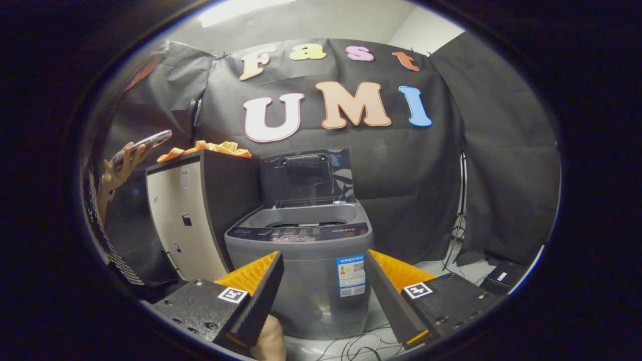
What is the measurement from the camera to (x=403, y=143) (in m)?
0.71

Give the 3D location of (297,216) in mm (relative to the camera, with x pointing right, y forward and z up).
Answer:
(-101, 584, -125)

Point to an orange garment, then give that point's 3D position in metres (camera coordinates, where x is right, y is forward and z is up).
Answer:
(200, 145), at (-0.335, 0.336, 0.130)

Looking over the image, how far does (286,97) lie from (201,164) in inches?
22.83

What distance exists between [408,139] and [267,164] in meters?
0.67

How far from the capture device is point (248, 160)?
0.57 m

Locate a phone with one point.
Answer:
(148, 141)

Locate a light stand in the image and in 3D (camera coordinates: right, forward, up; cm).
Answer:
(461, 217), at (101.3, 89.6, -26.0)

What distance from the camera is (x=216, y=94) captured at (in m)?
0.64

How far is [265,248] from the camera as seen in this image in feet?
1.08

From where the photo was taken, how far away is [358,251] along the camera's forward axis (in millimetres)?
324

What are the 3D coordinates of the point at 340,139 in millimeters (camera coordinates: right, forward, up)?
(65, 687, 240)

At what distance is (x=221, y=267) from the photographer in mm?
346

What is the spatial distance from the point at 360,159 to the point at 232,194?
53.4 centimetres

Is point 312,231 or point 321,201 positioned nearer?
point 312,231

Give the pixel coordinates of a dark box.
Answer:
(504, 278)

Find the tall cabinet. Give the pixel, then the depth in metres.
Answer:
(193,216), 0.328 metres

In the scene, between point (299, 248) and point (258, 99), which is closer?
point (299, 248)

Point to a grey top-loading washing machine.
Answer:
[305,250]

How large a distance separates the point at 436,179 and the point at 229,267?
1.02 metres

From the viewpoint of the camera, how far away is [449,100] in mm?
726

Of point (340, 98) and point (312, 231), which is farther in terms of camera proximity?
point (340, 98)

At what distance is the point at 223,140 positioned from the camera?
66.0cm
